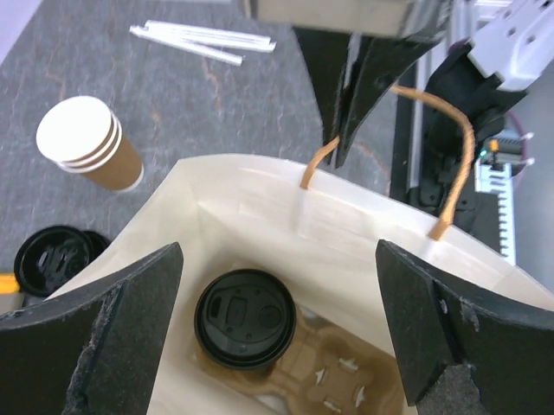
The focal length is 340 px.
**Moving forward 0.8 inches along where it's aimed, does the hand stay short of the black lid near <245, 316>?**
yes

**How far does the paper bag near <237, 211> sit from the gripper fingertips?**
3.4 inches

**how far left or right do the fingers have to go to be in line with the black lid near <245, 316>**
1.2 inches to the left

